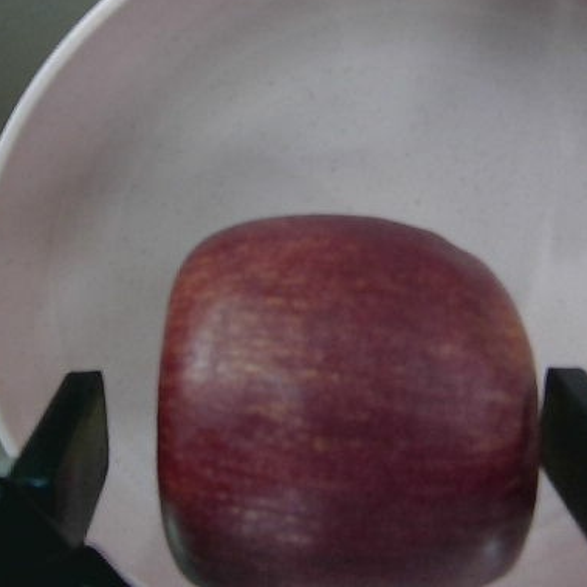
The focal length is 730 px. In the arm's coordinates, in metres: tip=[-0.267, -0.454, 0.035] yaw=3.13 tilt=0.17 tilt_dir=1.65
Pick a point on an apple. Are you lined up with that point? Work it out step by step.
Apple: pixel (346, 400)
Where the gripper would land: (321, 388)
Offset right in the picture ≈ 0.001 m
Offset up in the picture ≈ 0.026 m
Picture right, in the arm's axes = (cos(yaw), sin(yaw)) = (cos(3.13), sin(3.13)) = (-1.000, 0.012)
Picture up, in the arm's axes = (-sin(yaw), cos(yaw)) = (-0.012, -1.000)
Move = offset right × picture right + offset up × picture up = 0.001 × (-1.000, 0.012) + 0.026 × (-0.012, -1.000) = (-0.001, -0.026) m
Goal = tip + move = (-0.267, -0.454) + (-0.001, -0.026) = (-0.268, -0.480) m
Length of the move = √((-0.001)² + (-0.026)²) = 0.026 m
Lined up (within 0.02 m)? 0.026 ≥ 0.02, so no
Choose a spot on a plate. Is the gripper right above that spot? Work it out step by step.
Plate: pixel (381, 45)
Where the gripper would land: (321, 388)
Offset right in the picture ≈ 0.014 m
Offset up in the picture ≈ 0.070 m
Picture right, in the arm's axes = (cos(yaw), sin(yaw)) = (cos(3.13), sin(3.13)) = (-1.000, 0.012)
Picture up, in the arm's axes = (-sin(yaw), cos(yaw)) = (-0.012, -1.000)
Move = offset right × picture right + offset up × picture up = 0.014 × (-1.000, 0.012) + 0.070 × (-0.012, -1.000) = (-0.015, -0.070) m
Goal = tip + move = (-0.267, -0.454) + (-0.015, -0.070) = (-0.282, -0.524) m
Length of the move = √((-0.015)² + (-0.070)²) = 0.072 m
Lined up (within 0.02 m)? 0.072 ≥ 0.02, so no
